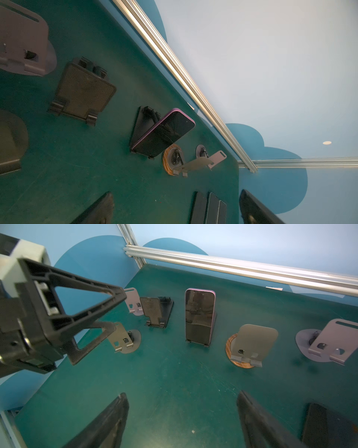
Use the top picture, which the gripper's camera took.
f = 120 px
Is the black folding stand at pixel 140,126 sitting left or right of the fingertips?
Left

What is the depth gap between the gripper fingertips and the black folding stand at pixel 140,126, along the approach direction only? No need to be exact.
23 centimetres

